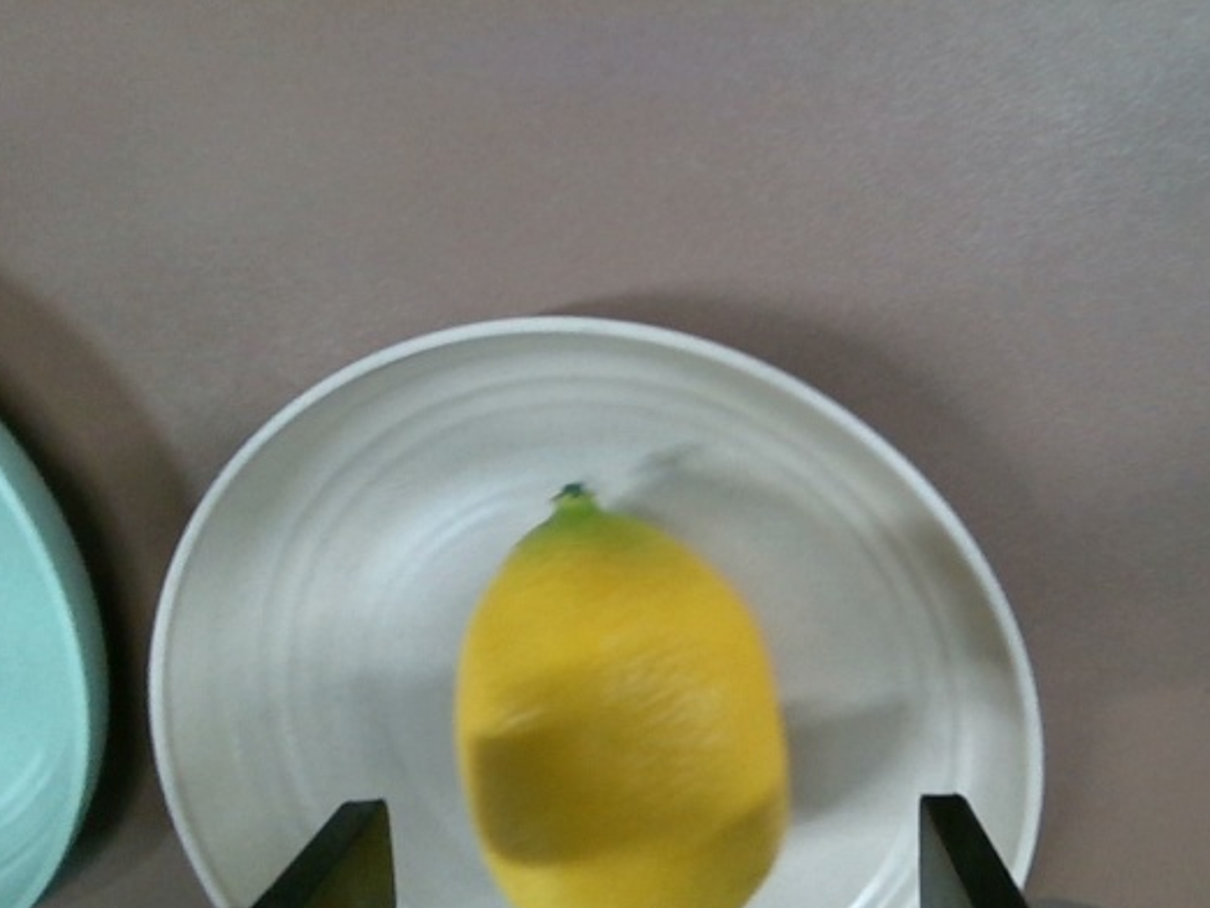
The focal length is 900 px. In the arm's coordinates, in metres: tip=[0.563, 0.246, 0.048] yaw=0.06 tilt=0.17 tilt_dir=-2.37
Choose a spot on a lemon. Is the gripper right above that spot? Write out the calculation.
Lemon: at (620, 721)
Going straight down, the gripper lands at: (657, 809)
Error right in the picture ≈ -0.006 m
Error up in the picture ≈ 0.020 m
Picture right, in the arm's axes = (cos(yaw), sin(yaw)) = (cos(0.06), sin(0.06)) = (0.998, 0.060)
Picture up, in the arm's axes = (-sin(yaw), cos(yaw)) = (-0.060, 0.998)
Move = error right * picture right + error up * picture up = -0.006 * (0.998, 0.060) + 0.020 * (-0.060, 0.998) = (-0.007, 0.020) m
Goal = tip + move = (0.563, 0.246) + (-0.007, 0.020) = (0.556, 0.266) m
Distance to move = sqrt((-0.007)^2 + 0.020^2) = 0.021 m
Lined up (within 0.02 m)? 0.021 >= 0.02, so no
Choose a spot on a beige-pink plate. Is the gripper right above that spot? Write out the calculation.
Beige-pink plate: at (898, 596)
Going straight down, the gripper lands at: (657, 809)
Error right in the picture ≈ 0.046 m
Error up in the picture ≈ 0.025 m
Picture right, in the arm's axes = (cos(yaw), sin(yaw)) = (cos(0.06), sin(0.06)) = (0.998, 0.060)
Picture up, in the arm's axes = (-sin(yaw), cos(yaw)) = (-0.060, 0.998)
Move = error right * picture right + error up * picture up = 0.046 * (0.998, 0.060) + 0.025 * (-0.060, 0.998) = (0.044, 0.028) m
Goal = tip + move = (0.563, 0.246) + (0.044, 0.028) = (0.607, 0.274) m
Distance to move = sqrt(0.044^2 + 0.028^2) = 0.052 m
Lined up (within 0.02 m)? 0.052 >= 0.02, so no
